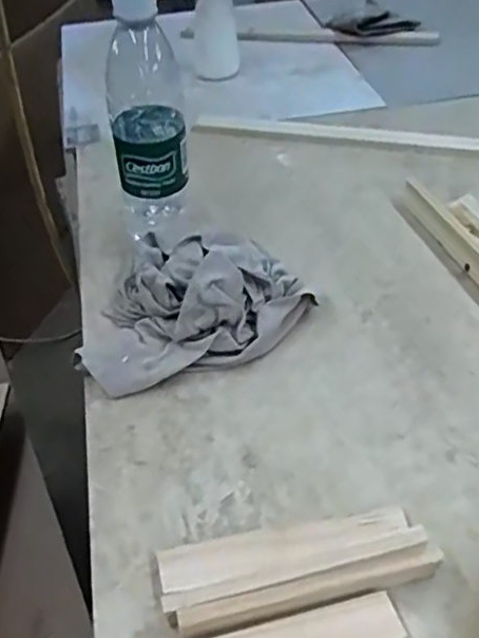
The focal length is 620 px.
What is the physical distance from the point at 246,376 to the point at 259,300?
0.063 meters

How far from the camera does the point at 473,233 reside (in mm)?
559

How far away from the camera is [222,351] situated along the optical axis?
1.579 feet

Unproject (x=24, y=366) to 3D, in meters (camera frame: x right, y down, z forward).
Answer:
(-0.506, 0.111, 1.430)

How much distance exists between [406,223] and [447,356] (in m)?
0.163

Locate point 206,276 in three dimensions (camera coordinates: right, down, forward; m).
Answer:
(-0.025, -0.032, 0.465)

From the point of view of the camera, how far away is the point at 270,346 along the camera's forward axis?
1.616 feet

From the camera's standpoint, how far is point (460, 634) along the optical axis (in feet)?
1.176

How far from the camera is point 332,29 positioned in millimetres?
890

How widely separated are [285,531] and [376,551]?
6.0 cm

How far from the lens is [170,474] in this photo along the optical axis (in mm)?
429

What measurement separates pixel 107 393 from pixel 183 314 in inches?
3.30

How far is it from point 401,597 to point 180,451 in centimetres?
17.0

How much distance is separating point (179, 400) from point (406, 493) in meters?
0.174

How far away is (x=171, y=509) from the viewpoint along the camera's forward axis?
0.408 meters

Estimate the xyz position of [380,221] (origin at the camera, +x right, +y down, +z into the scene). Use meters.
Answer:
(0.138, -0.096, 0.610)

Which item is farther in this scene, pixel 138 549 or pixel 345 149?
pixel 345 149

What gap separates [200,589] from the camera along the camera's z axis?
349mm

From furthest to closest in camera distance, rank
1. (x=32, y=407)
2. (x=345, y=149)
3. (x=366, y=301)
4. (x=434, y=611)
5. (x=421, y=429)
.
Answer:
1. (x=32, y=407)
2. (x=345, y=149)
3. (x=366, y=301)
4. (x=421, y=429)
5. (x=434, y=611)

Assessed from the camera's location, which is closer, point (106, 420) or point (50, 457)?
point (106, 420)

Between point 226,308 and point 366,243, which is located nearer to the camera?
point 226,308

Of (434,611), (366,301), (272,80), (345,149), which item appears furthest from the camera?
(272,80)

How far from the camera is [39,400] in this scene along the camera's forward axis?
5.059 ft
